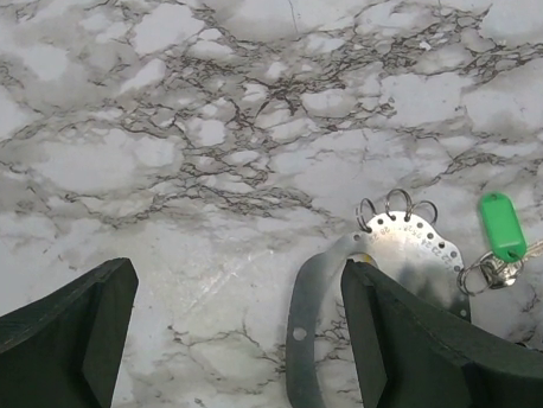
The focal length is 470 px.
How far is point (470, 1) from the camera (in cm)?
34.7
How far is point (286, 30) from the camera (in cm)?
36.0
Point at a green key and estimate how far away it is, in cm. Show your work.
Position in the image: (496, 206)
Edges: (492, 192), (513, 261)
Size in pixels = sqrt((513 - 492)^2 + (261 - 192)^2) = 72 px
Real size: about 4.8 cm
Depth = focal length * real size / size in pixels = 470 * 4.8 / 72 = 31.3 cm
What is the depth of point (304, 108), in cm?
34.7
